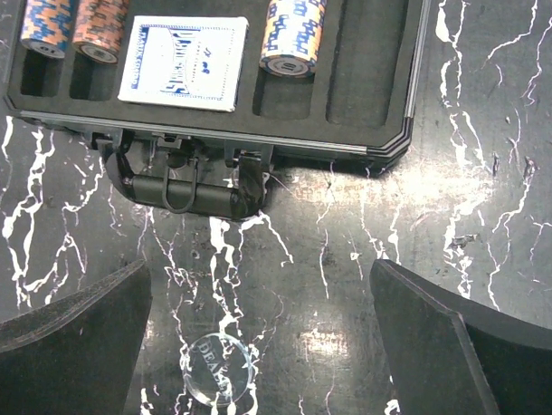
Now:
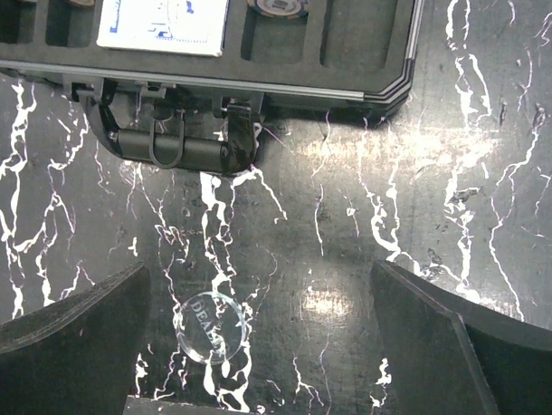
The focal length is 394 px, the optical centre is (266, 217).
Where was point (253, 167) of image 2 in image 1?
[261, 212]
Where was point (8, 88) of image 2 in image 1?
[28, 134]
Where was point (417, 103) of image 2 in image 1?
[416, 155]
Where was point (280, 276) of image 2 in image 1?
[286, 318]
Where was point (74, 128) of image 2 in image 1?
[90, 172]
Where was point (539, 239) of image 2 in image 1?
[536, 284]
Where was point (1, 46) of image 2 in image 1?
[27, 98]
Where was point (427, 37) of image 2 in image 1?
[423, 95]
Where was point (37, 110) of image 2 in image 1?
[55, 156]
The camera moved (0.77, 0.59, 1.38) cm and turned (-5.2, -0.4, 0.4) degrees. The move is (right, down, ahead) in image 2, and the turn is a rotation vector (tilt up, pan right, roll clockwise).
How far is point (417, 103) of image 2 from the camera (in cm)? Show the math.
In image 1: (416, 155)
Lens distortion: small
Corrected for the turn = (416, 155) rotated by (5.2, 0.4, -0.4) degrees = (421, 116)
Disparity in y = 116 − 103 = 13 px
Pixels from centre = 116 − 217 = -101 px
Depth = (focal length × move down − pixels from centre × move ahead) ÷ disparity = (394 × 0.59 − (-101) × 1.38) ÷ 13 = (232.46 − (-139.38)) ÷ 13 = 371.84 ÷ 13 = 28.6 cm
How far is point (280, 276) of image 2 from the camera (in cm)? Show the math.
In image 1: (286, 318)
Lens distortion: small
Corrected for the turn = (286, 318) rotated by (5.2, 0.4, -0.4) degrees = (289, 281)
Disparity in x = 289 − 280 = 9 px, too small to triangulate
Estimated depth ≈ 30.5 cm
